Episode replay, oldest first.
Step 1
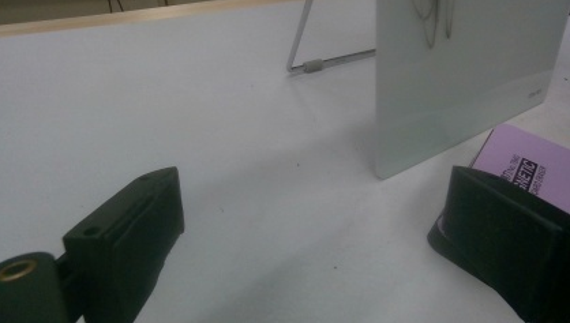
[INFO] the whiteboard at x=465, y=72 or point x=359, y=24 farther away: point x=359, y=24
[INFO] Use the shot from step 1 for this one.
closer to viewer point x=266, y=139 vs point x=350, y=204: point x=350, y=204
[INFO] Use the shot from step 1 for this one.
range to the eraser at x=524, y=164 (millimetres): 176
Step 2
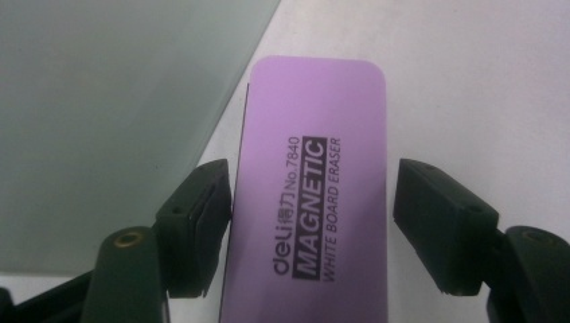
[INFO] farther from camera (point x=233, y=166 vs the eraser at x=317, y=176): point x=233, y=166
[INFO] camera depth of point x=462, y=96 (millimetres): 136
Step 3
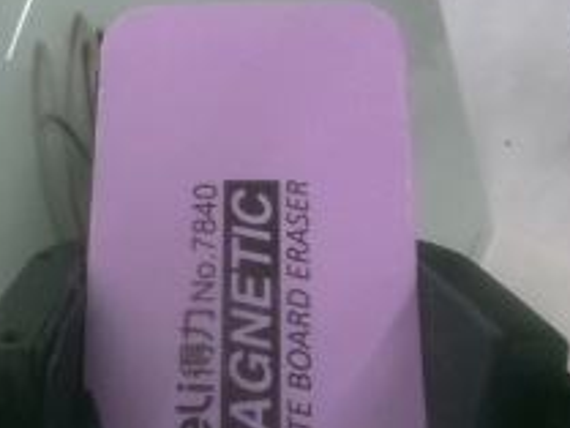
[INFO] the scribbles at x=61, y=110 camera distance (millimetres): 122
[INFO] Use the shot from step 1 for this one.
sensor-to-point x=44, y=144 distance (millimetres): 201
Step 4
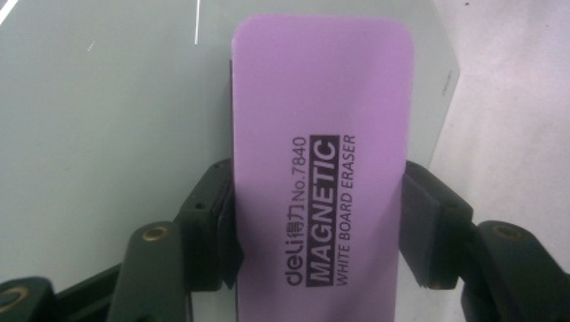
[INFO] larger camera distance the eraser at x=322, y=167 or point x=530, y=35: point x=530, y=35
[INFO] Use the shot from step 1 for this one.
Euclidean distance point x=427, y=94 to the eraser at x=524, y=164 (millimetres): 70
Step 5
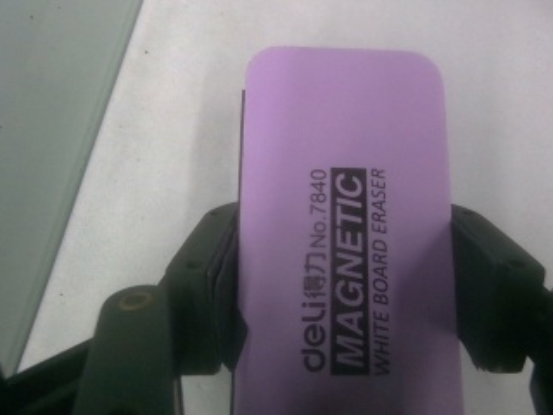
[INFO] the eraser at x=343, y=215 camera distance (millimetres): 76
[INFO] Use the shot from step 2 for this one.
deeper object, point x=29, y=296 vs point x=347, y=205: point x=29, y=296
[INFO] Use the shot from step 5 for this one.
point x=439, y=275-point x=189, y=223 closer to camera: point x=439, y=275
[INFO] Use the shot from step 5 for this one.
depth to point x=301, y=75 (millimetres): 80
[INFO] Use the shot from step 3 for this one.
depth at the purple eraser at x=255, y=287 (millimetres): 84
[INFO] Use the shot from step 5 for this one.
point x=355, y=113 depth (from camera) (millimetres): 79
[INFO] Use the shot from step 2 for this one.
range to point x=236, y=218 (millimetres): 82
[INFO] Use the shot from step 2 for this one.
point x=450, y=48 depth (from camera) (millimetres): 142
